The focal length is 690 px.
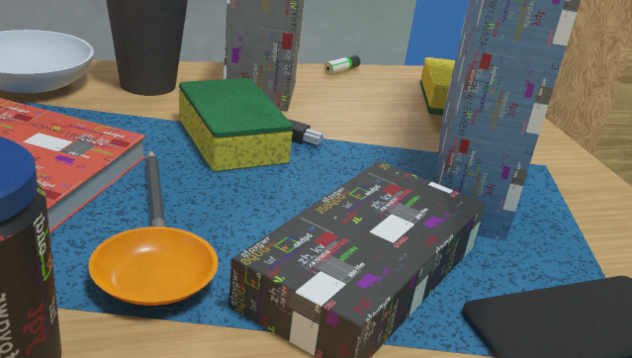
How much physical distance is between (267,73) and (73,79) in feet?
0.60

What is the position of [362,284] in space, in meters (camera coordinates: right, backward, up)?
(0.027, -0.392, -0.060)

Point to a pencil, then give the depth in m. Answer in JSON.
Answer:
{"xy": [154, 191], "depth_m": 0.509}

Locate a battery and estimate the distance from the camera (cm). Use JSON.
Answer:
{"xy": [342, 64], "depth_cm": 79.5}

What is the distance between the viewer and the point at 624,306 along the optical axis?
45.2cm

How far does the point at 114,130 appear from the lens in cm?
56.4

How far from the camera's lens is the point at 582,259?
1.676 feet

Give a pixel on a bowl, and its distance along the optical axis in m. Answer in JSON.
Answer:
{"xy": [26, 58], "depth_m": 0.704}

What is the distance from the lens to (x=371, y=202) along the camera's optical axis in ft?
1.55

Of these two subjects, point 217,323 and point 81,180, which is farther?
point 81,180

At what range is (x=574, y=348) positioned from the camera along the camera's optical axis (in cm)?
40.9

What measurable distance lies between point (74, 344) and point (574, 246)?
366 millimetres

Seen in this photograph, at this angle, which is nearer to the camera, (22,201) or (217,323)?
(22,201)

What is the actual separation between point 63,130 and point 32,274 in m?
0.27

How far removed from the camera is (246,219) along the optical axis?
0.51m

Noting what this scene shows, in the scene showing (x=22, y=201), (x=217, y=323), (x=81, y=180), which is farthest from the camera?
(x=81, y=180)

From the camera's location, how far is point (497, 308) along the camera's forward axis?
43.5 cm

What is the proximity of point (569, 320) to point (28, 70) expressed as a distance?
55.4 cm

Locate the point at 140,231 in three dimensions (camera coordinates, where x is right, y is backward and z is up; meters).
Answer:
(-0.116, -0.452, -0.035)

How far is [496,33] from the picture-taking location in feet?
1.48
